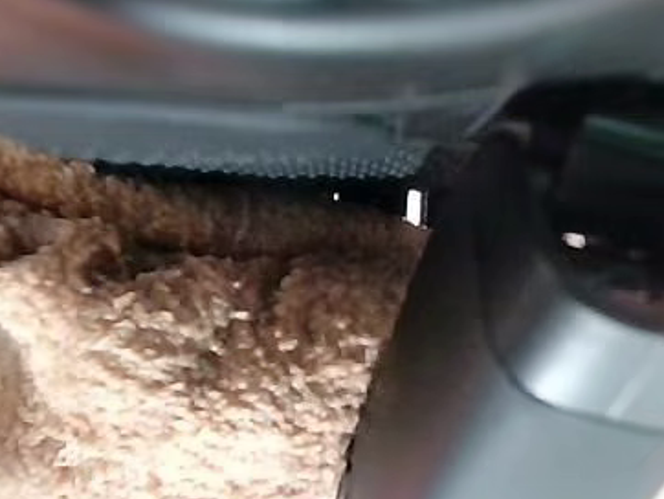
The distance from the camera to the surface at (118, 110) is 7 centimetres.
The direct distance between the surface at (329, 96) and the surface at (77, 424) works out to 6 centimetres.
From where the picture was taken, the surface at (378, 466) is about 8 centimetres away.
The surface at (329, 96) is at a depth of 7 centimetres.
